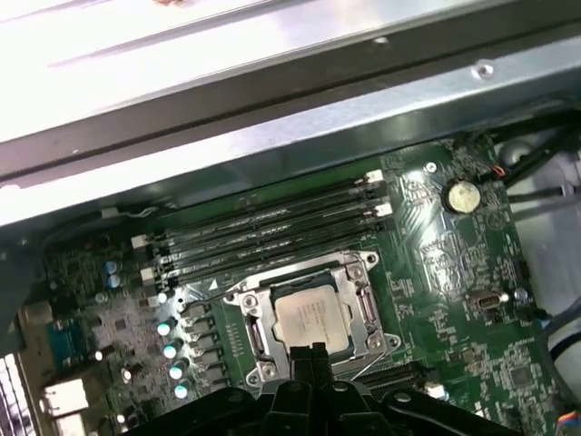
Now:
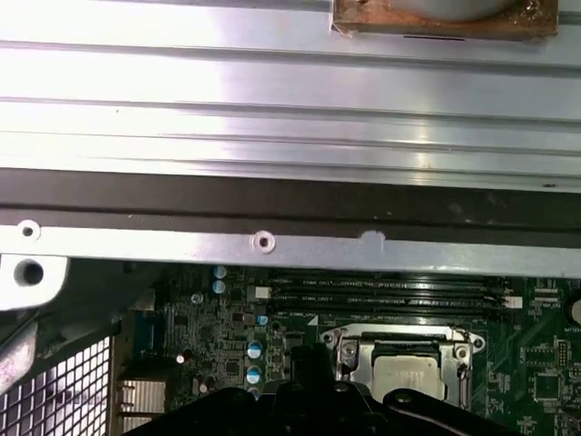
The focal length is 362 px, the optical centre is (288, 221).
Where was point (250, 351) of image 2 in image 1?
[159, 329]
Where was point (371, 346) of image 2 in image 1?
[268, 291]
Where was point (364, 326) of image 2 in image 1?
[260, 275]
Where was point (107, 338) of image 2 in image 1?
[10, 355]
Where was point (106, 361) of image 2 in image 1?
[17, 377]
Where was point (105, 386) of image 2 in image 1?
[23, 399]
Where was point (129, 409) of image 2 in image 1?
[58, 412]
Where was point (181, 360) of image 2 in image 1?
[99, 355]
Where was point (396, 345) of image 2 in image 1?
[292, 284]
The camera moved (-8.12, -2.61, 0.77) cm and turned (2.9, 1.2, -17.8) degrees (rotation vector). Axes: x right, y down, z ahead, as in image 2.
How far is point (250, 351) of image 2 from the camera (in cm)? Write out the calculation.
In image 1: (159, 329)
Lens distortion: small
Corrected for the turn = (159, 329) rotated by (-2.9, -1.2, 17.8) degrees = (118, 303)
Disparity in x = 118 - 250 = -132 px
Pixels from centre = 118 - 288 = -170 px
Depth = (focal length × move right - pixels from centre × move ahead) / disparity = (362 × (-8.12) - (-170) × 0.77) / (-132) = (-2939.44 - (-130.9)) / (-132) = -2808.54 / (-132) = 21.3 cm
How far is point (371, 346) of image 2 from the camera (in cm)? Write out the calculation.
In image 1: (268, 291)
Lens distortion: small
Corrected for the turn = (268, 291) rotated by (-2.9, -1.2, 17.8) degrees = (237, 299)
Disparity in x = 237 - 371 = -134 px
Pixels from centre = 237 - 288 = -51 px
Depth = (focal length × move right - pixels from centre × move ahead) / disparity = (362 × (-8.12) - (-51) × 0.77) / (-134) = (-2939.44 - (-39.27)) / (-134) = -2900.17 / (-134) = 21.6 cm
